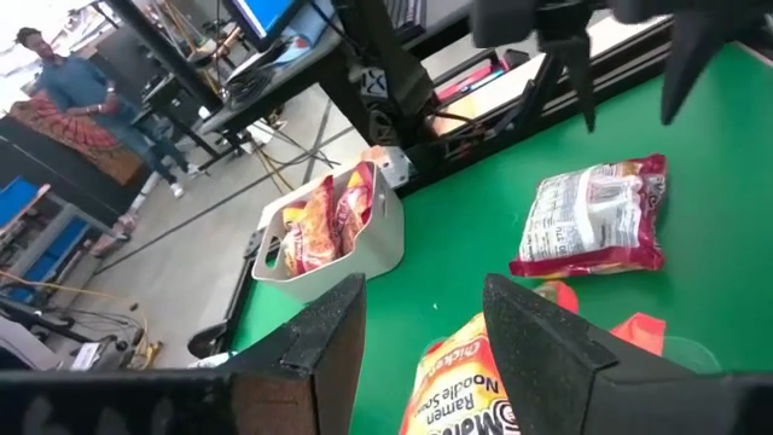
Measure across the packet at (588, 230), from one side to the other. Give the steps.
True size: about 9.5 cm
Opposite edges: (584, 169), (592, 273)
Size in pixels = sqrt((592 - 584)^2 + (273 - 169)^2) = 104 px
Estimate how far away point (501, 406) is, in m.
0.197
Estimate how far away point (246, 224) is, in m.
3.052
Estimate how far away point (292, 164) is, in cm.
328.2
